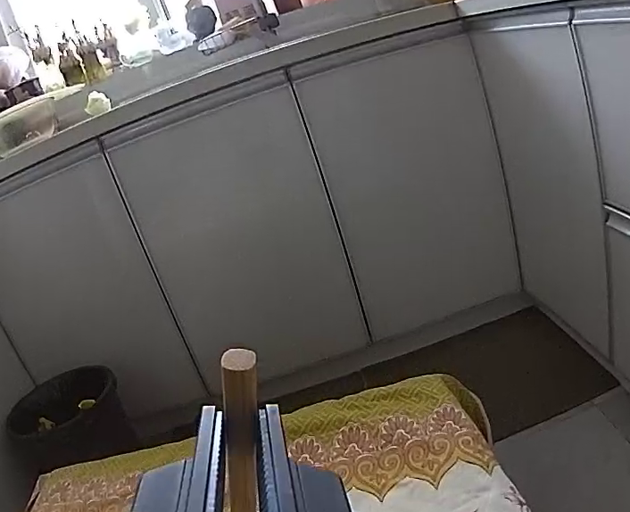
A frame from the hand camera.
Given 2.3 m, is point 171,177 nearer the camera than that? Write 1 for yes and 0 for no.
1

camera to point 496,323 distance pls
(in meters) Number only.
1.344

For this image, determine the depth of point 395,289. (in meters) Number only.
1.241

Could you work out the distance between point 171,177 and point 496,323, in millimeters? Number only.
861

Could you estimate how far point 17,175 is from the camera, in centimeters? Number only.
102.3

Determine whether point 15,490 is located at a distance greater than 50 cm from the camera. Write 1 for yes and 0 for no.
1

